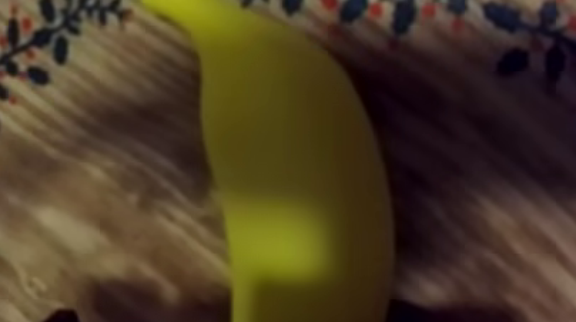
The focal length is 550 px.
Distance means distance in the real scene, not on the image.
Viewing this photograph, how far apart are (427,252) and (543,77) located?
55 millimetres

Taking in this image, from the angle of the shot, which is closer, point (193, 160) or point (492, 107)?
point (492, 107)

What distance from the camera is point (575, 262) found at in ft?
0.44

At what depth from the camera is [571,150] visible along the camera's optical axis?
126 mm

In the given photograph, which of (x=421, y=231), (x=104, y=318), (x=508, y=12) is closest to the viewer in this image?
(x=508, y=12)

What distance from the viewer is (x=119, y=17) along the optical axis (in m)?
0.14

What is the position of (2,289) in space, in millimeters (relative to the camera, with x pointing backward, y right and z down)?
(-182, -105, 49)

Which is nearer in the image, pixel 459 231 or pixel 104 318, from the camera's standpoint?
pixel 459 231

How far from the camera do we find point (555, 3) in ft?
0.39

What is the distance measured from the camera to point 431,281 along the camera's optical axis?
0.14 m

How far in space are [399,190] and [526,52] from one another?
47 mm

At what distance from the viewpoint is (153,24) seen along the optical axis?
14.2 cm

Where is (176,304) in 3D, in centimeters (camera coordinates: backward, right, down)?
(-16.6, -3.4, 4.5)

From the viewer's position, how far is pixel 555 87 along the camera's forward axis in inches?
4.81

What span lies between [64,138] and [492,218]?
126 mm

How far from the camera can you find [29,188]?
6.59 inches

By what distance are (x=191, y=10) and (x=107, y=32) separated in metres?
0.03

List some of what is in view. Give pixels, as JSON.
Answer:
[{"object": "banana", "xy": [298, 203]}]
